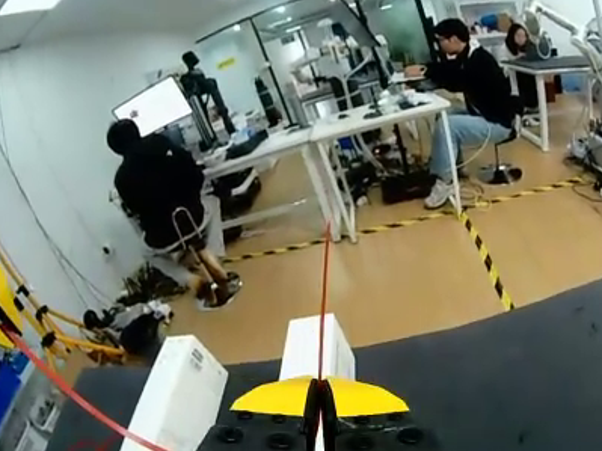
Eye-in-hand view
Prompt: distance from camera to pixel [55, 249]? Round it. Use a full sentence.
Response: Pixel [55, 249] appears at a camera distance of 2.0 m.

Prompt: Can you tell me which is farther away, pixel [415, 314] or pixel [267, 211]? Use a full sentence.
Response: Measured from the camera, the farther of pixel [415, 314] and pixel [267, 211] is pixel [267, 211].

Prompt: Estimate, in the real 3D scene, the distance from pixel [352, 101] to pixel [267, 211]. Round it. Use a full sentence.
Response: In the real scene, pixel [352, 101] and pixel [267, 211] are separated by 1.3 m, point to point.

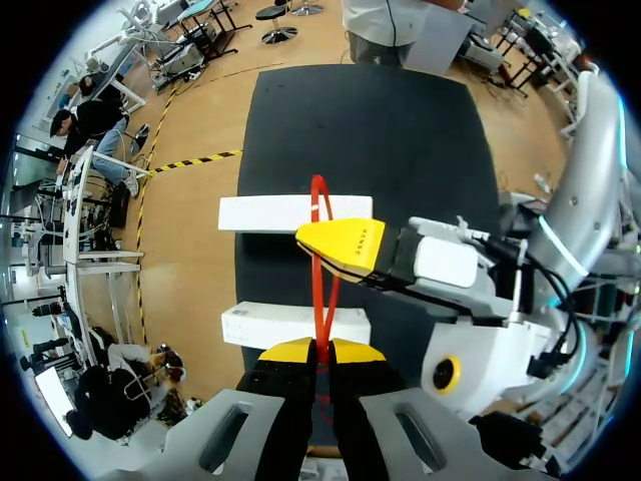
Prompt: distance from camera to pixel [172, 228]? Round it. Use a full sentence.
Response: Pixel [172, 228] appears at a camera distance of 1.3 m.

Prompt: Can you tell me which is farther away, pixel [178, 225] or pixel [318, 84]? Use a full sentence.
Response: Measured from the camera, the farther of pixel [178, 225] and pixel [318, 84] is pixel [178, 225].

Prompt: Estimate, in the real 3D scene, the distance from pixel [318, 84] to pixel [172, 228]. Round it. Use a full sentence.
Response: In the real scene, pixel [318, 84] and pixel [172, 228] are separated by 1.5 m, point to point.

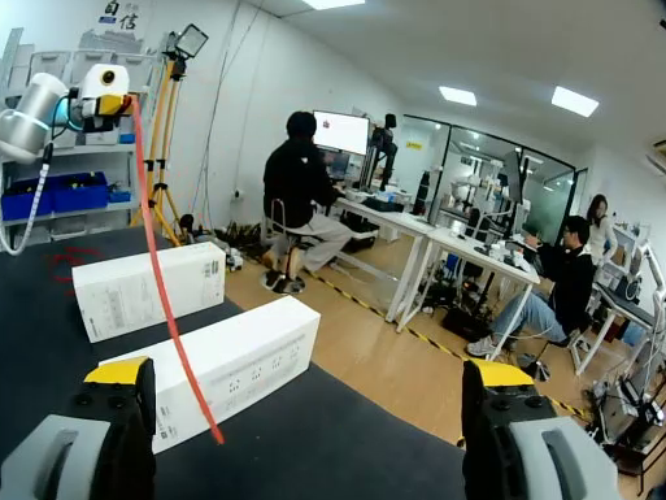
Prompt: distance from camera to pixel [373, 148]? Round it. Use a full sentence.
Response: Pixel [373, 148] appears at a camera distance of 3.1 m.

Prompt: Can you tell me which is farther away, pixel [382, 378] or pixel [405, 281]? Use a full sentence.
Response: Measured from the camera, the farther of pixel [382, 378] and pixel [405, 281] is pixel [405, 281].

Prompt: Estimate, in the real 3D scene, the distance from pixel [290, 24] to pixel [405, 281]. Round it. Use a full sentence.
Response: In the real scene, pixel [290, 24] and pixel [405, 281] are separated by 3.2 m, point to point.

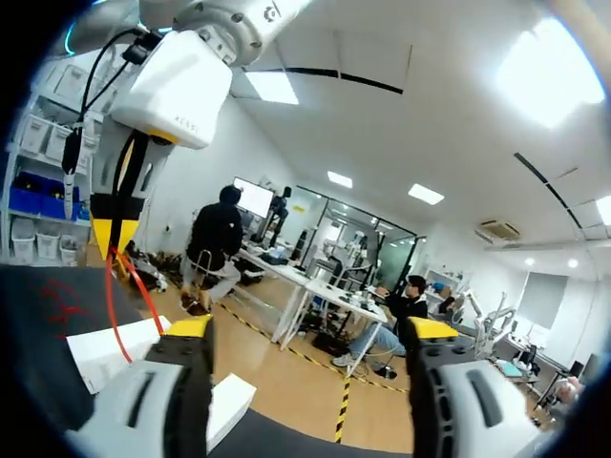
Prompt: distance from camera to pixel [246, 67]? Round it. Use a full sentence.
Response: Pixel [246, 67] appears at a camera distance of 1.7 m.

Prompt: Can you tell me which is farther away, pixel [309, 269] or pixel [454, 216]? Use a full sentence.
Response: Measured from the camera, the farther of pixel [309, 269] and pixel [454, 216] is pixel [454, 216].

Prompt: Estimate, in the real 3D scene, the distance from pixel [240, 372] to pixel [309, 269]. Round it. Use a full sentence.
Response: In the real scene, pixel [240, 372] and pixel [309, 269] are separated by 1.2 m, point to point.

